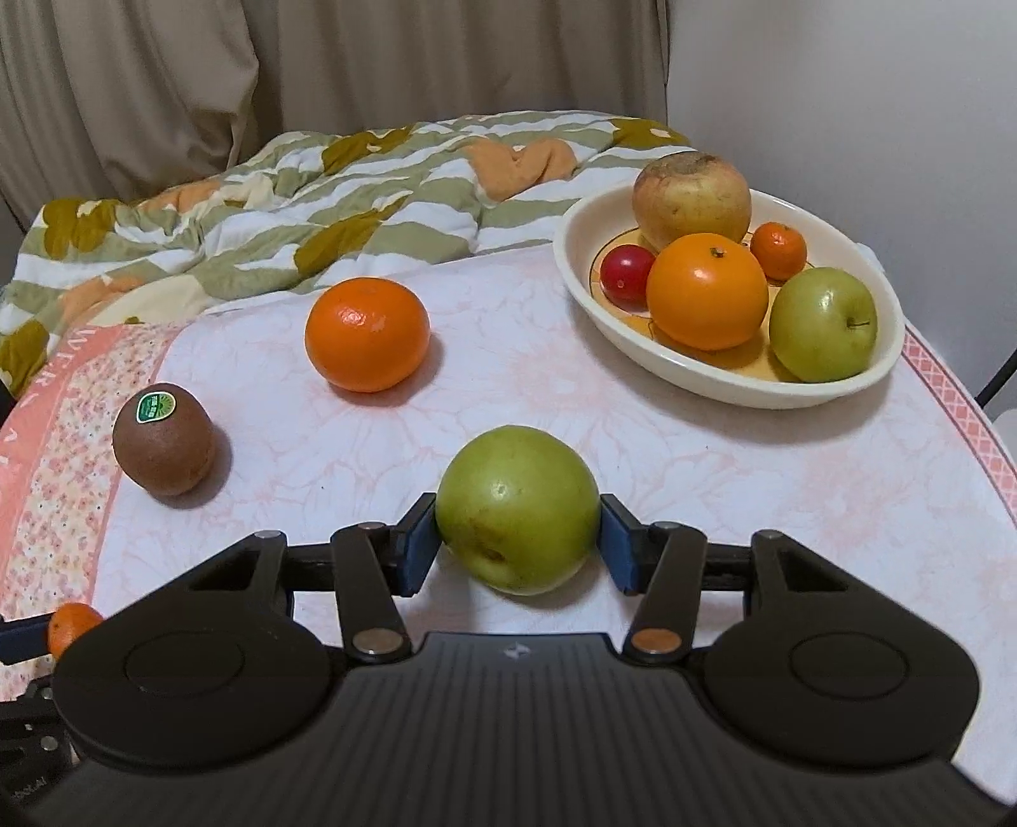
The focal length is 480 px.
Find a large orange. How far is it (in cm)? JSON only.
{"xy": [368, 334], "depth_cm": 19.6}
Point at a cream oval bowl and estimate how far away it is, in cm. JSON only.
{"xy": [641, 346], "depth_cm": 18.2}
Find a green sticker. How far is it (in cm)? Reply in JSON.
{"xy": [156, 407], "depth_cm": 16.8}
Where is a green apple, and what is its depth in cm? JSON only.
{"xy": [517, 506], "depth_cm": 11.4}
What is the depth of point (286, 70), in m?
0.94
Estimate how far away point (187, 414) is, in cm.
17.6
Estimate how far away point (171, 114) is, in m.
0.86
